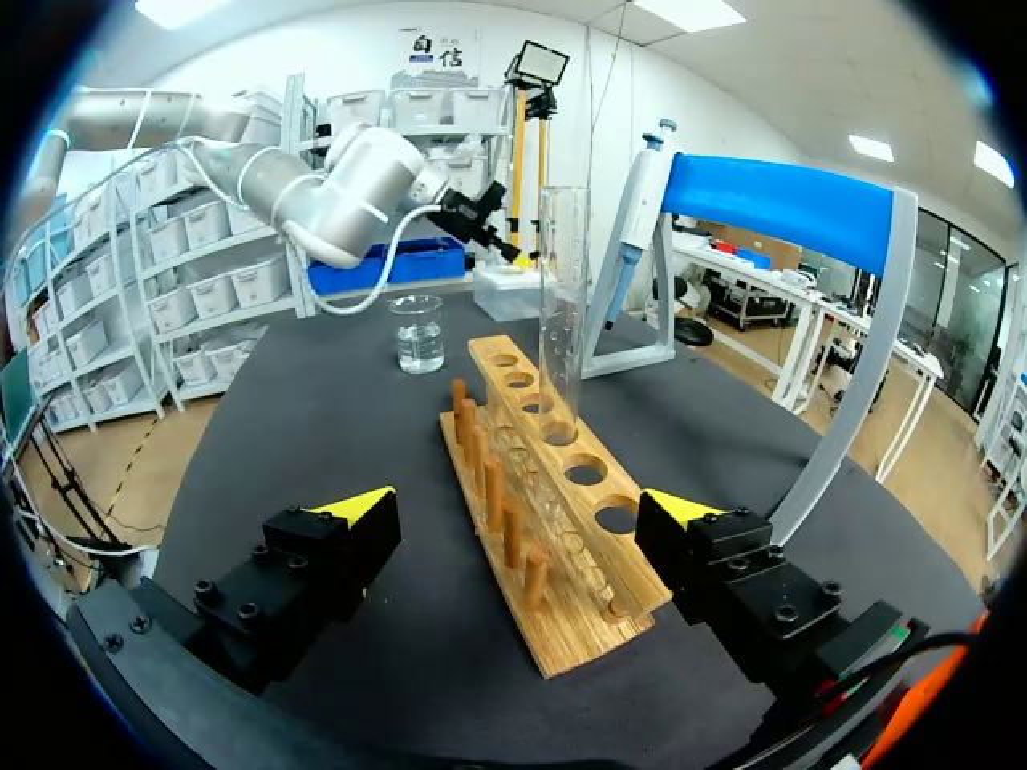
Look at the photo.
Question: would the test tube be more than 0.04 m across
Answer: No.

